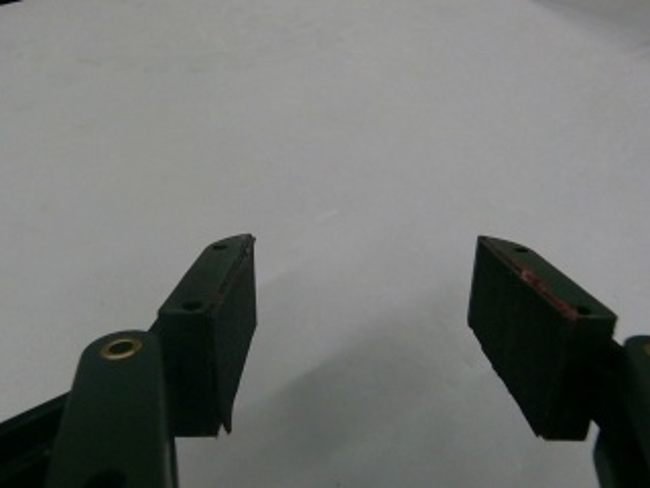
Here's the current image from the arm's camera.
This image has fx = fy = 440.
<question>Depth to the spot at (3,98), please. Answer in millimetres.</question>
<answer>230 millimetres.</answer>
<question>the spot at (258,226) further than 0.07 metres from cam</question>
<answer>Yes.</answer>
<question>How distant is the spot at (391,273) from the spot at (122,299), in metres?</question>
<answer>0.088 metres.</answer>
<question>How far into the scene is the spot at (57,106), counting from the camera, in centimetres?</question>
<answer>22.1 centimetres.</answer>
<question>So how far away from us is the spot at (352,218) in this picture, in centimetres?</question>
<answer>16.0 centimetres.</answer>
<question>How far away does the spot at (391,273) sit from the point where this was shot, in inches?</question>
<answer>5.7 inches.</answer>
